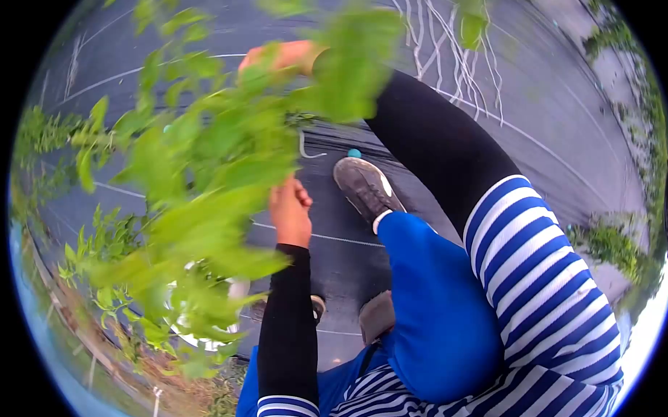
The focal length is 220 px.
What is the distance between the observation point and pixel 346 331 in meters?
0.727

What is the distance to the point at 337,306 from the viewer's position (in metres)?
0.684

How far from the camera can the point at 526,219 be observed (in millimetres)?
117

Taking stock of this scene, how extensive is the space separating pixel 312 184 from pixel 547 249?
21.73 inches

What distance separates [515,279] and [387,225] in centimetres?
22.1

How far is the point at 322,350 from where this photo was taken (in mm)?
736

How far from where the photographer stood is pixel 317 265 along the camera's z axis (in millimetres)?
641

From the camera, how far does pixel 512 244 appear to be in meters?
0.121

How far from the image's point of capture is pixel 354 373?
38.3 cm

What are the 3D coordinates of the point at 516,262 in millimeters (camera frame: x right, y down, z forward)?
(129, 39, 115)

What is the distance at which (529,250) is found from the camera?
0.109 meters

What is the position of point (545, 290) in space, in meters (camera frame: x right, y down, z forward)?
(0.141, 0.056, 0.089)

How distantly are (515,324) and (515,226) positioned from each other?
2.90 inches

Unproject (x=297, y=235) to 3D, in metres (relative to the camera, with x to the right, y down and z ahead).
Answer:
(-0.059, 0.044, 0.353)

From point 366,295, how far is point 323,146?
491 millimetres

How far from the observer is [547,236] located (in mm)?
104
